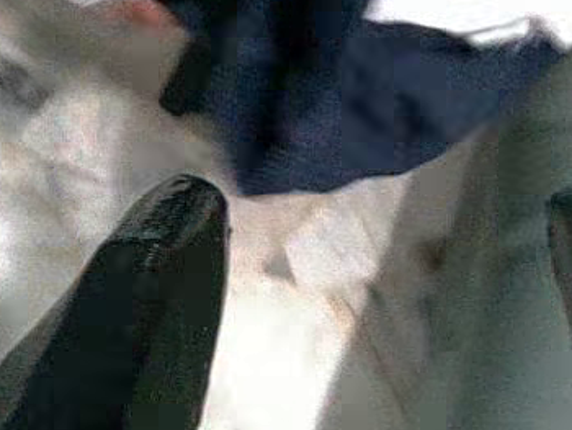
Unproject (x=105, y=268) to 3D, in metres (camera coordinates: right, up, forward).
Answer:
(-0.019, -0.006, 0.073)

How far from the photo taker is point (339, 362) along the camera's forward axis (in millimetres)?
933

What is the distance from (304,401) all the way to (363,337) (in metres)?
0.131

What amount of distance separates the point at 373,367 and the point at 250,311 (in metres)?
0.193

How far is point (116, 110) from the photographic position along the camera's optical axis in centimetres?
100.3

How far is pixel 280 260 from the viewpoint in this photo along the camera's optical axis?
38.42 inches

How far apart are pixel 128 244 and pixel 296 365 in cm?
85.8

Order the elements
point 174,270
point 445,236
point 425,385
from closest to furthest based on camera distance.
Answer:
point 174,270, point 425,385, point 445,236

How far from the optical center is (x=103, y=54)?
3.433ft

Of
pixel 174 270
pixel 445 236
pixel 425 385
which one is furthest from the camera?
pixel 445 236

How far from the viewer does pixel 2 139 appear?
0.924m

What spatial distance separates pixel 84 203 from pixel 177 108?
183 mm

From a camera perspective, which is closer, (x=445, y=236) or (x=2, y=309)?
(x=2, y=309)

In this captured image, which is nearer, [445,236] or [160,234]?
[160,234]

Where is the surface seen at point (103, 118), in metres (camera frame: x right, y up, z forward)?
(-0.268, 0.144, 0.989)

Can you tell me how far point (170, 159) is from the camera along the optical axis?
99.5cm

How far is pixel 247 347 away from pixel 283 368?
0.186 ft

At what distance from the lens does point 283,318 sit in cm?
93.6

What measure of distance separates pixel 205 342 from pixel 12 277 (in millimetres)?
826

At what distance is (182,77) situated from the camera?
0.903m

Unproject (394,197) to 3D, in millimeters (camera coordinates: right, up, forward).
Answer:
(189, 31, 1118)

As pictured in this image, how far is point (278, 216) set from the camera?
1.013m
